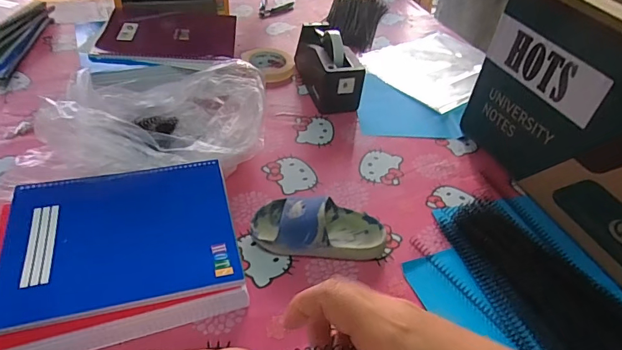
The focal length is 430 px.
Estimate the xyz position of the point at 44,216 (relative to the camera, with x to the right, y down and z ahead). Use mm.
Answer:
(-315, 49, 508)

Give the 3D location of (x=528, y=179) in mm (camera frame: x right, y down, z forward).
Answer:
(350, 7, 692)

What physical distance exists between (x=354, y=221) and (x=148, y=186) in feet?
0.926

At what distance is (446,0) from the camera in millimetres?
2215

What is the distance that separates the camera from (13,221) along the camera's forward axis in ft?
1.637

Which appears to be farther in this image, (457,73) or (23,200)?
(457,73)

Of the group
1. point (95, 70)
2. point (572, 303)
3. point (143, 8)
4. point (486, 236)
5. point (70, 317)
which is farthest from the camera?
point (143, 8)

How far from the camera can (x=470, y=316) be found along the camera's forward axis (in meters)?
0.524

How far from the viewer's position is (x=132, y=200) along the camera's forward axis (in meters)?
0.553

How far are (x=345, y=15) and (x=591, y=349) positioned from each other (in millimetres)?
894

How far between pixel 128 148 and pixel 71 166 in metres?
0.077

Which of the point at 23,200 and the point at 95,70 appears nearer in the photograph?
the point at 23,200

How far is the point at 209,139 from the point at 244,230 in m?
0.154

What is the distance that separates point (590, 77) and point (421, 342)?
19.89 inches

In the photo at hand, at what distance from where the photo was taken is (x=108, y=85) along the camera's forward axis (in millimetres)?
657

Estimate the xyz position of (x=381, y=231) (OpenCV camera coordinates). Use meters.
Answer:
(0.097, 0.078, 0.588)

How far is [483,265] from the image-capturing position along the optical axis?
577mm

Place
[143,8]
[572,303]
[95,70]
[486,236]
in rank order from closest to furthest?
[572,303] < [486,236] < [95,70] < [143,8]

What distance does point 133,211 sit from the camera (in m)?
0.545

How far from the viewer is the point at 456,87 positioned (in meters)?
0.997

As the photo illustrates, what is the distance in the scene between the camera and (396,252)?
0.586 metres

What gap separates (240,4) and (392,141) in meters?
0.632
